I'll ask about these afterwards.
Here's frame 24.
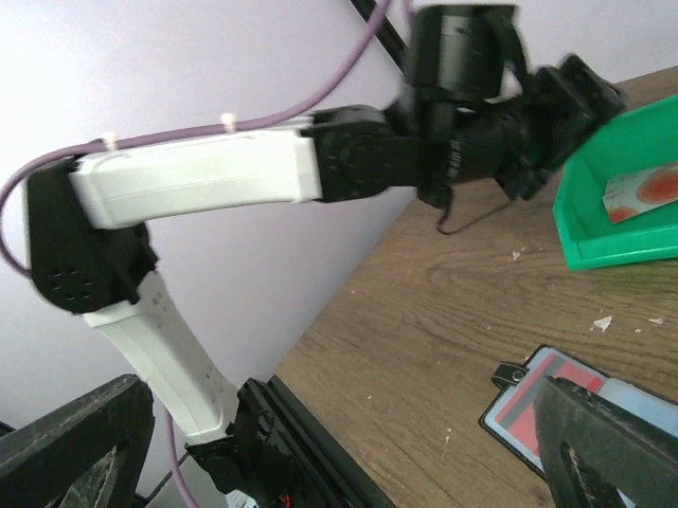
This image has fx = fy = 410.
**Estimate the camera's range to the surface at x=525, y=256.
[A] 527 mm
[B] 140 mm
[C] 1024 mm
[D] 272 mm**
A

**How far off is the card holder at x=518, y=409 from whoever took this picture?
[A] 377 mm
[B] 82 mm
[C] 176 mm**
A

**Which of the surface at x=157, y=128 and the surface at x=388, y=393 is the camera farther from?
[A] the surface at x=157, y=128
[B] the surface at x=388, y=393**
A

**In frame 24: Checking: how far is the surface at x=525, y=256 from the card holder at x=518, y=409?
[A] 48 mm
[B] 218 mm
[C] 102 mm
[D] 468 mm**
B

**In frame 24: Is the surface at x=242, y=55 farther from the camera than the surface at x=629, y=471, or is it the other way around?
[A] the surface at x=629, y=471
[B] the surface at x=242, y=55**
B

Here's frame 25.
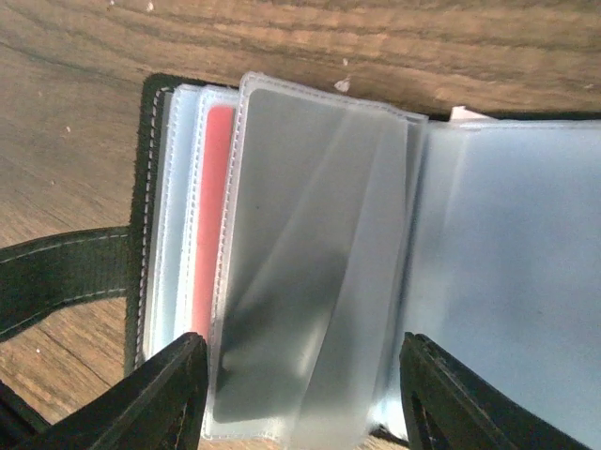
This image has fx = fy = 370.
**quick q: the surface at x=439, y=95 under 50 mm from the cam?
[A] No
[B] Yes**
A

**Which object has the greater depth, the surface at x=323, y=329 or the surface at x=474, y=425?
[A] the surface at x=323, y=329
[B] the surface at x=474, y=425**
A

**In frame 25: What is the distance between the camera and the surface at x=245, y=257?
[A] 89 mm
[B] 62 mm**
A

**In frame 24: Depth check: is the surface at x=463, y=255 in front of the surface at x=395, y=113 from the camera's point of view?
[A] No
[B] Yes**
A

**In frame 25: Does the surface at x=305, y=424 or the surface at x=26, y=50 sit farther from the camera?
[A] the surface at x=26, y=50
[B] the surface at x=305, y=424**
A

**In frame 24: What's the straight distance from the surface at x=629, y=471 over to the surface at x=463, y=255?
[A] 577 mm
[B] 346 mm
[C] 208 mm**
A

